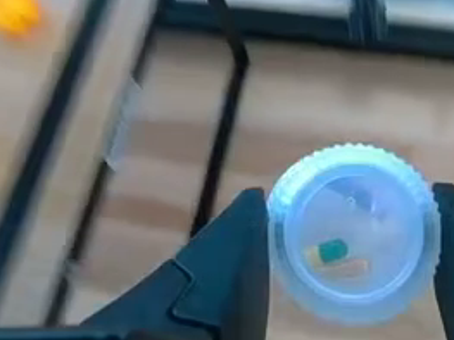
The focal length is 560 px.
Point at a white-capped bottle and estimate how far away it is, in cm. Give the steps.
Location: (351, 232)
Endpoints: (353, 144), (353, 323)
Size in the image = 323 - 144 = 179 px
Real size ≈ 3.3 cm
Depth = focal length * real size / size in the image = 560 * 3.3 / 179 = 10.3 cm
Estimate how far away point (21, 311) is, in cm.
19.3
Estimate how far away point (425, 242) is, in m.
0.098
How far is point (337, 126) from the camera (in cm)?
36.9
